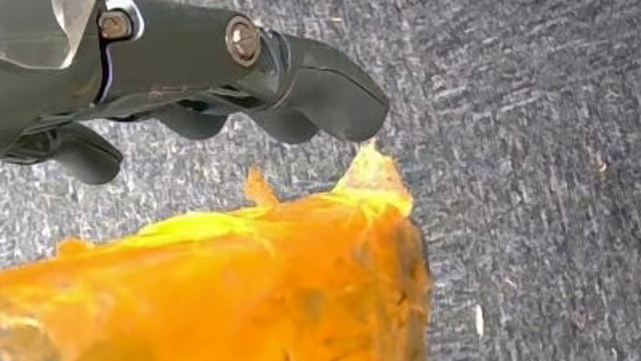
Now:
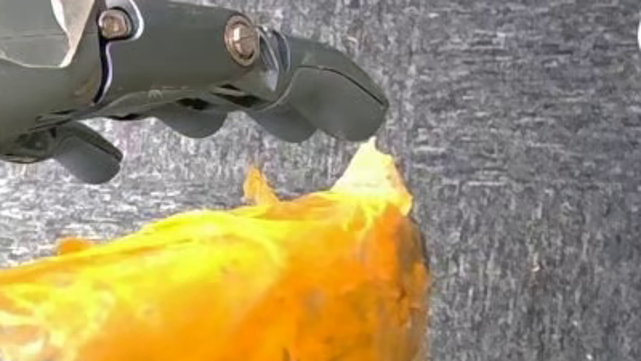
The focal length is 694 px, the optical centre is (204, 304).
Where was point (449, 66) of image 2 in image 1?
[441, 8]
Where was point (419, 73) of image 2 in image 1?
[413, 25]
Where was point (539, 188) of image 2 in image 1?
[576, 88]
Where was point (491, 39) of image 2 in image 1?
out of view
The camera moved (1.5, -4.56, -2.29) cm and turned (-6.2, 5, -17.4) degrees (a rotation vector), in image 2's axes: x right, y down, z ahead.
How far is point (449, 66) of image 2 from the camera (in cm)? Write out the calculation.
Match in image 1: (441, 8)
Lens distortion: small
With the camera's turn undone = (441, 8) rotated by (6.2, -5, 17.4) degrees = (475, 6)
Disparity in y = 6 - 66 = -60 px
Pixels from centre = 6 - 304 = -298 px
Depth = (focal length × move down - pixels from centre × move ahead) / disparity = (694 × (-4.56) - (-298) × (-2.29)) / (-60) = (-3164.64 - 682.42) / (-60) = -3847.06 / (-60) = 64.1 cm
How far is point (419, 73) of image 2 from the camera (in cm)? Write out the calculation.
Match in image 1: (413, 25)
Lens distortion: small
With the camera's turn undone = (413, 25) rotated by (6.2, -5, 17.4) degrees = (443, 13)
Disparity in y = 13 - 73 = -60 px
Pixels from centre = 13 - 304 = -291 px
Depth = (focal length × move down - pixels from centre × move ahead) / disparity = (694 × (-4.56) - (-291) × (-2.29)) / (-60) = (-3164.64 - 666.39) / (-60) = -3831.03 / (-60) = 63.9 cm
